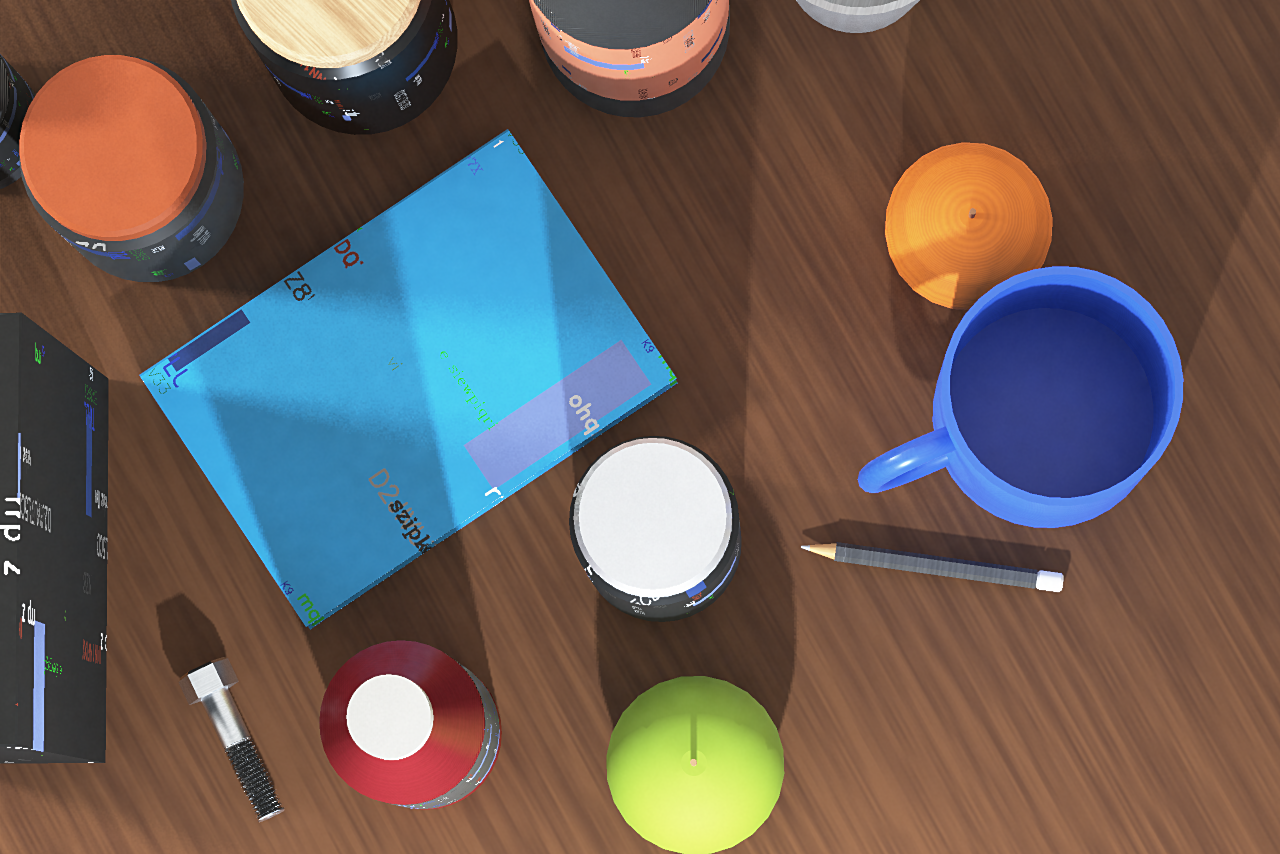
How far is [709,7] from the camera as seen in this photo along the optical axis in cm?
171.1

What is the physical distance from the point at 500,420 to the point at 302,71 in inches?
7.05

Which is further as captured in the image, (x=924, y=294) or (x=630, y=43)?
(x=924, y=294)

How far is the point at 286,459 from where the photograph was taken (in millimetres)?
1823

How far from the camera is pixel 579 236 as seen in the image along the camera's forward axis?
1.83 meters

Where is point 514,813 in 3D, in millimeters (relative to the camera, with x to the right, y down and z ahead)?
(-49, 151, 1823)

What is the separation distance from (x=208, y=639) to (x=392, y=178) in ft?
0.65

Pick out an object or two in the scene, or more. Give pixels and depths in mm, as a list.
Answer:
- bolt (231, 730): 1814 mm
- jar (131, 168): 1736 mm

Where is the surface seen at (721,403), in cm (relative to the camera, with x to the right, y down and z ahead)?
(3.2, -0.9, 183.7)

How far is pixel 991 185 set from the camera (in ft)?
5.85

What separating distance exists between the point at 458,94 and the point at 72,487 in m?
0.23

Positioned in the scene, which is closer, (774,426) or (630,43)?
(630,43)

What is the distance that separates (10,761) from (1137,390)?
0.46m

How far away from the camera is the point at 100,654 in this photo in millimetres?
1817

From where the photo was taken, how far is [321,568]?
1818 millimetres

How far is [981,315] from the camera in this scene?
1.77 meters

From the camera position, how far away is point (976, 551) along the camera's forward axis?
5.996 feet
